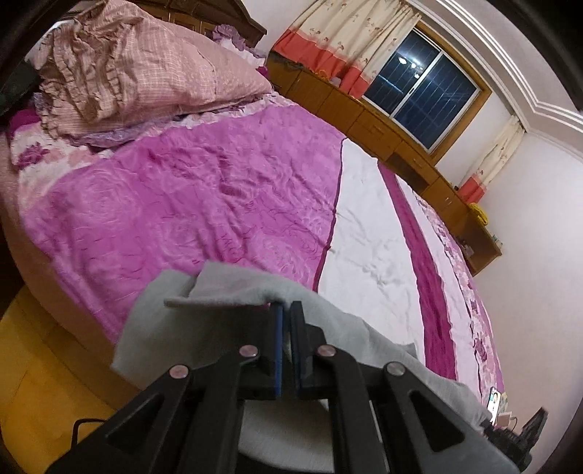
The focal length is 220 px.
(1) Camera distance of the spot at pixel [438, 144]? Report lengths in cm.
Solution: approximately 218.1 centimetres
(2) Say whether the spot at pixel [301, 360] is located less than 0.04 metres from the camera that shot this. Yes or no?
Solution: no
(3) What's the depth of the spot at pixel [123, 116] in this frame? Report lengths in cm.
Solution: approximately 28.5 centimetres
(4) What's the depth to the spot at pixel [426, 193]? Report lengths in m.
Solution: approximately 2.139 metres
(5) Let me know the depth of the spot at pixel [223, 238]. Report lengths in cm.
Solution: approximately 27.6 centimetres
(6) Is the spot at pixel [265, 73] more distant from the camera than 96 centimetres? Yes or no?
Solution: yes
